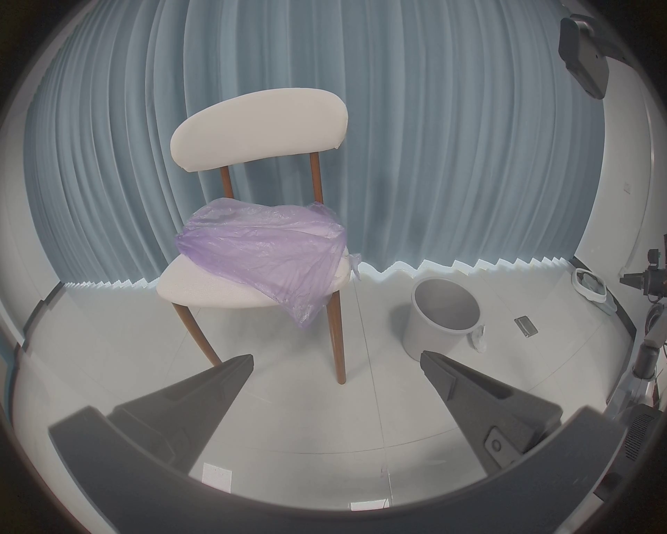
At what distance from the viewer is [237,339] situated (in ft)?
2.16

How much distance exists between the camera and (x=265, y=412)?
443mm

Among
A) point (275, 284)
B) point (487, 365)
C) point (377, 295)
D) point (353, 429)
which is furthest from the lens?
point (377, 295)

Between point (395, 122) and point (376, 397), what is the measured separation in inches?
37.31

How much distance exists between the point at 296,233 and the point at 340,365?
36.6 cm

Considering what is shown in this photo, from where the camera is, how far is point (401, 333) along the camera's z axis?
67.4cm

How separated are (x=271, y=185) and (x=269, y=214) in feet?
1.31

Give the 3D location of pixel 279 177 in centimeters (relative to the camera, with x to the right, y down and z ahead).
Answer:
(-22.7, -37.6, 69.0)

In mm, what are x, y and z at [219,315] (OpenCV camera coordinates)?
(-545, 230, 757)

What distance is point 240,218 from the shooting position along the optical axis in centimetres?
36.7

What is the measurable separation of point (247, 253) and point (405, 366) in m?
0.61

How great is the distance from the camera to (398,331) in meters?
0.68

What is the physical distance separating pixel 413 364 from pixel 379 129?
0.90 meters

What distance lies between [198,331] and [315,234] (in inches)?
14.55

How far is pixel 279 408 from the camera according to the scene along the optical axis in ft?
1.50

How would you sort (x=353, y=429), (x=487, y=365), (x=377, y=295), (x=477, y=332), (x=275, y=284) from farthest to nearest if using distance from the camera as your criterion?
(x=377, y=295) → (x=477, y=332) → (x=487, y=365) → (x=353, y=429) → (x=275, y=284)

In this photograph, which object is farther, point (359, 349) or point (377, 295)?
point (377, 295)

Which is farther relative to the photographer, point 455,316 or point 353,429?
point 455,316

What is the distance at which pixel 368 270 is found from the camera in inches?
39.41

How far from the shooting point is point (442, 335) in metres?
0.43

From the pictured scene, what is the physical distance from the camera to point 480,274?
0.94 metres

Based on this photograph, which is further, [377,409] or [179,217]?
[179,217]

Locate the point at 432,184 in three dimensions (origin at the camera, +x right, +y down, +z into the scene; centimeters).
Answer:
(44.3, -37.1, 69.8)
